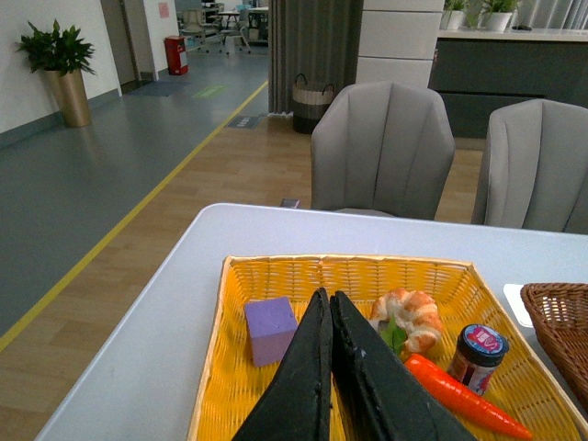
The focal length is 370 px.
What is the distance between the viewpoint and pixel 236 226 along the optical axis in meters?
0.797

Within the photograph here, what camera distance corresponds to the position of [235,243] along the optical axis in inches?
29.28

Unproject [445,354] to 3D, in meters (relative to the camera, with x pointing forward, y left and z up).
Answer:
(0.489, -0.204, -0.173)

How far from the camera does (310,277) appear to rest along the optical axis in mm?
561

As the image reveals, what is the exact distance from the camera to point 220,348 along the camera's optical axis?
43.5 cm

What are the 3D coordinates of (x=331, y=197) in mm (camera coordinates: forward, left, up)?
(1115, -114, 85)

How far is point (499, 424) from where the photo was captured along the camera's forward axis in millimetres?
389

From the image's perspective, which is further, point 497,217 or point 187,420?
point 497,217

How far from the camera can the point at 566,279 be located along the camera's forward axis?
2.096 ft

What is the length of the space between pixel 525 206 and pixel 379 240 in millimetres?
516

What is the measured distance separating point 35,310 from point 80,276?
0.257m

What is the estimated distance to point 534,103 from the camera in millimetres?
962

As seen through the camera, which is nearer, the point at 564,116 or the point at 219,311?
the point at 219,311

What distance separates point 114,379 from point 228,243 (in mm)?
332

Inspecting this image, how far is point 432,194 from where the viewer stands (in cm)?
102.1

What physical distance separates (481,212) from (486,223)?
4.2cm

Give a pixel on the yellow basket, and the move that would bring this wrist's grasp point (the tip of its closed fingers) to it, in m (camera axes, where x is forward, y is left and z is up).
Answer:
[304, 275], offset (0.458, -0.008, -0.055)

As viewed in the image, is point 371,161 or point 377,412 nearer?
point 377,412
